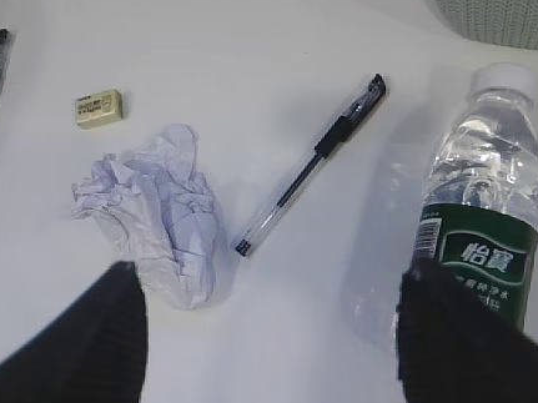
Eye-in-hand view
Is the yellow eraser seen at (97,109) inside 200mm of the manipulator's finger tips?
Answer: no
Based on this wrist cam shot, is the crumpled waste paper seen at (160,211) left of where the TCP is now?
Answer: yes
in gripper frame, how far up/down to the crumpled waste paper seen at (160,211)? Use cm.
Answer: 11.1 down
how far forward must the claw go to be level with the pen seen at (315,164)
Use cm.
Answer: 26.0
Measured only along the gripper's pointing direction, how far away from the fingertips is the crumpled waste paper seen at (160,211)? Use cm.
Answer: 21.7
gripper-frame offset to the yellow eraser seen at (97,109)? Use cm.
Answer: 11.9 left, 8.7 down, 32.7 forward
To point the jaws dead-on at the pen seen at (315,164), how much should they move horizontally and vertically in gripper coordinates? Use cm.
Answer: 3.6 right, 10.2 down
